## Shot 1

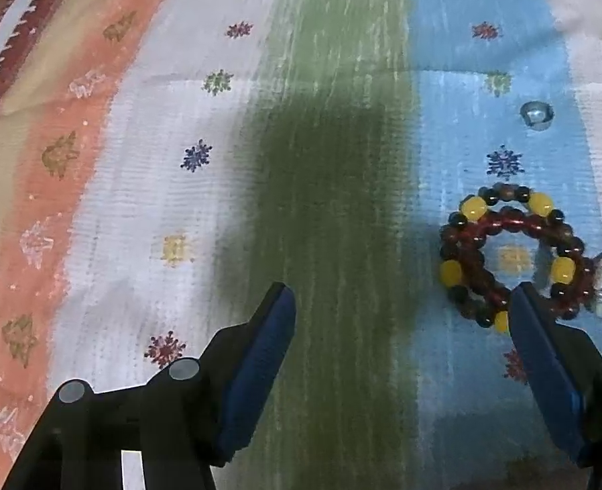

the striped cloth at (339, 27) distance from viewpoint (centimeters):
27.0
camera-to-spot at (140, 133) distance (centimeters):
26.5
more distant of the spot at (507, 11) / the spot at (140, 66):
spot at (140, 66)
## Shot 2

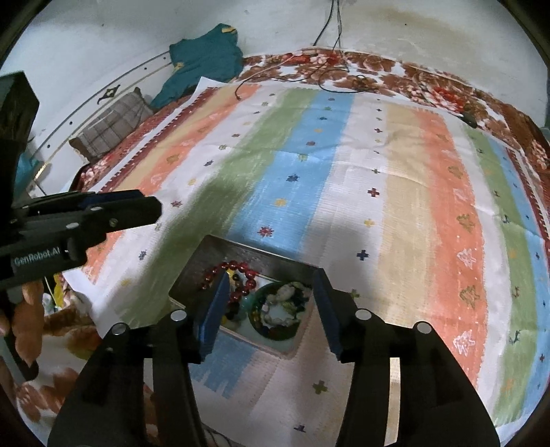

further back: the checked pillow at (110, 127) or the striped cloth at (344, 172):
checked pillow
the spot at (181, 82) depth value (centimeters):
71.5
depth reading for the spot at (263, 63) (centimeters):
78.0
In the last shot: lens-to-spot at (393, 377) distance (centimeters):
16.4
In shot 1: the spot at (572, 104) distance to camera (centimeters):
21.6
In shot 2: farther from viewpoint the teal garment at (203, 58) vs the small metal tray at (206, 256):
teal garment
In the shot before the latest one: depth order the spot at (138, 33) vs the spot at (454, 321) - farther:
spot at (138, 33)
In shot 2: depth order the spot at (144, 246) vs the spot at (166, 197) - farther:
spot at (166, 197)
